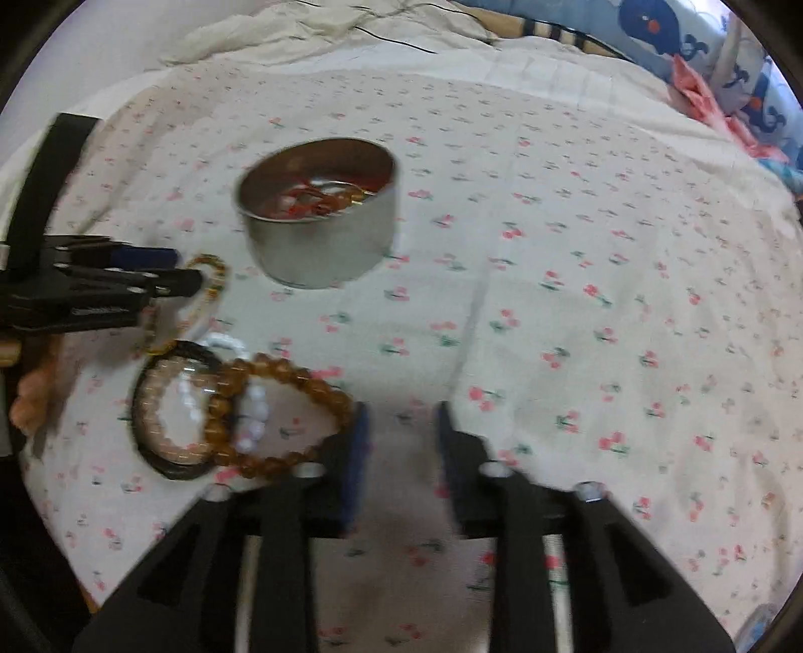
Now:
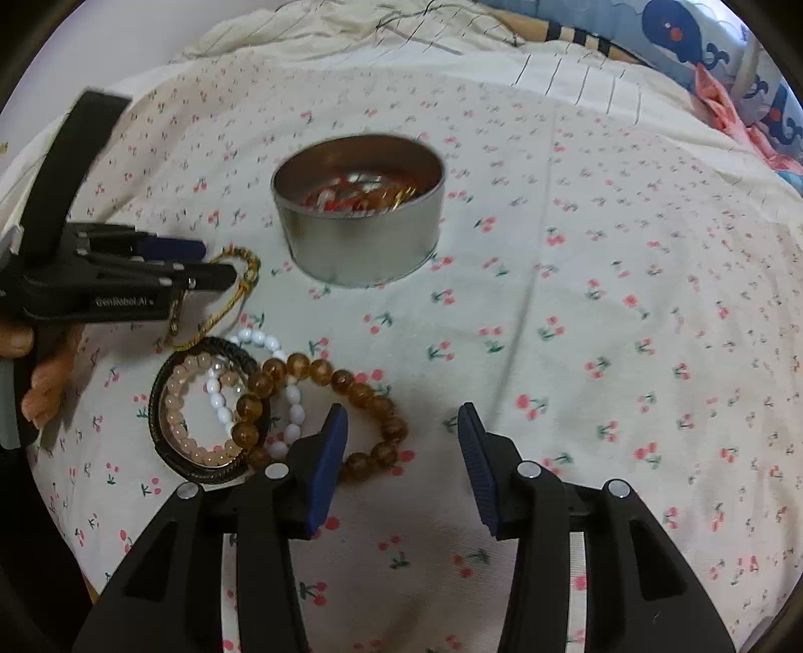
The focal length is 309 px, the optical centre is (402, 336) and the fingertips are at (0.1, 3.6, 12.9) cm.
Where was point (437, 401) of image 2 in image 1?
[391, 395]
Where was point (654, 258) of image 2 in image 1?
[618, 247]
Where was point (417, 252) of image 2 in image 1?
[374, 252]
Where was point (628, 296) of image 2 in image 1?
[589, 285]
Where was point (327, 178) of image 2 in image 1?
[290, 183]
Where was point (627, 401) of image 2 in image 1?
[588, 391]
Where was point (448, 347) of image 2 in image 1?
[402, 343]
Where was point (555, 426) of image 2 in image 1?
[512, 418]
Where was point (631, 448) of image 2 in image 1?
[595, 438]
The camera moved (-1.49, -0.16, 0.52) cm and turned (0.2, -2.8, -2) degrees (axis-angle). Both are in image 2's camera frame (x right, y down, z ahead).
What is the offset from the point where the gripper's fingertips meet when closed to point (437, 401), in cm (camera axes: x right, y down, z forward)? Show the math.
In image 1: (391, 395)
Lens distortion: small
Without the rotation = (391, 395) rotated by (-0.2, 2.8, 2) degrees = (404, 396)
Shift in x = 404 − 437 = -33 px
Pixels from centre = 404 − 402 = 2 px
Depth = (focal length × move right − pixels from centre × move ahead) ÷ shift = (309 × (-1.49) − 2 × 0.52) ÷ (-33) = (-460.41 − 1.04) ÷ (-33) = -461.45 ÷ (-33) = 14.0 cm
Right of the camera = (x − centre x) × depth ÷ focal length = (437 − 402) × 14.0 ÷ 309 = 1.6 cm
Down from the camera = (y − centre y) × depth ÷ focal length = (401 − 336) × 14.0 ÷ 309 = 2.9 cm
Offset = (right, down, depth) − fingertips = (1.6, 2.9, 14.0) − (0.1, 3.6, 12.9) = (1.5, -0.7, 1.1) cm
Between the fingers? maybe
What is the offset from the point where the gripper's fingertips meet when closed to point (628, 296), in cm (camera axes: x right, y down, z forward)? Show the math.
In image 1: (589, 285)
Lens distortion: too large to triangulate
Depth by eye ≈ 14.6 cm
Right of the camera ≈ 13.4 cm
Down from the camera ≈ -2.4 cm
Offset = (right, down, depth) − fingertips = (13.4, -2.4, 14.6) − (0.1, 3.6, 12.9) = (13.3, -6.0, 1.7) cm
Between the fingers? no
